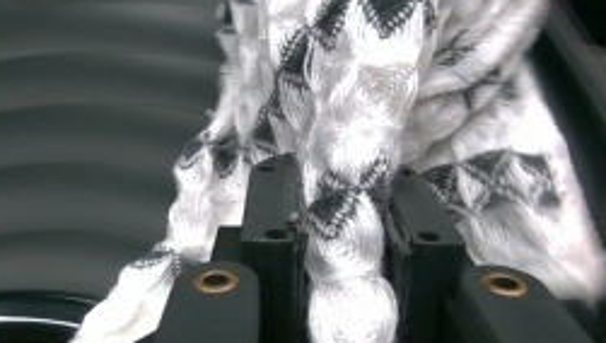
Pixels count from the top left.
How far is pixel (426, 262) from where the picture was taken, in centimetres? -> 7.8 cm
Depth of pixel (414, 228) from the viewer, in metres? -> 0.081 m
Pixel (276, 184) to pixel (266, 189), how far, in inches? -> 0.1 in
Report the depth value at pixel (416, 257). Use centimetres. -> 7.8 cm
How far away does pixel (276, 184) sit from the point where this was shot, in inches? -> 3.7 in
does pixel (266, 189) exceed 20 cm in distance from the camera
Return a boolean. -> False
